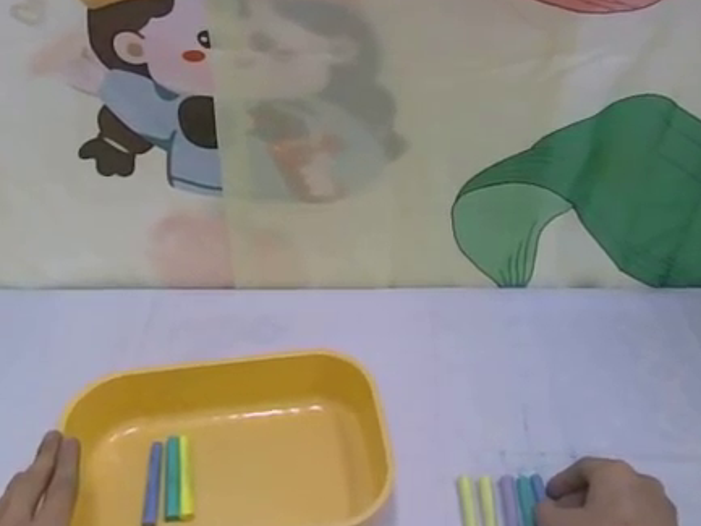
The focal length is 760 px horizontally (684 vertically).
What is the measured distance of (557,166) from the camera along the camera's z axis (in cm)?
67.7

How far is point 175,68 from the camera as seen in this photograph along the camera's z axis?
0.594m

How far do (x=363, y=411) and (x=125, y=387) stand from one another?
0.192m

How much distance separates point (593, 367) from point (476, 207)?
0.658 feet

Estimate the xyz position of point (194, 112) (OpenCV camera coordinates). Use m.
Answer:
(-0.132, -0.140, 0.629)

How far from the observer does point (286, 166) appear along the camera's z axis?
0.661m

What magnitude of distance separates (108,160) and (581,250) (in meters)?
0.465

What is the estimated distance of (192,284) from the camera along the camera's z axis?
31.65 inches

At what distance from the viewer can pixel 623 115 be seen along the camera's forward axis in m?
0.629

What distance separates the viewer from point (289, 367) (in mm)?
650

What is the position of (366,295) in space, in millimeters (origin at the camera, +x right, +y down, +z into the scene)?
(17, 37, 814)

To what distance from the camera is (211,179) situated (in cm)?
68.3

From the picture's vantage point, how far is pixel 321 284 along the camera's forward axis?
0.809 meters

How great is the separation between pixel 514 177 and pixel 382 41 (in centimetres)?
20.0

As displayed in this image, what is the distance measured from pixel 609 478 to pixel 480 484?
0.385 feet

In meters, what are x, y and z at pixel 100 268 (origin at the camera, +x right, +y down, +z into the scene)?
(-0.254, 0.005, 0.792)

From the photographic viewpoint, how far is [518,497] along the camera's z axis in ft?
2.085
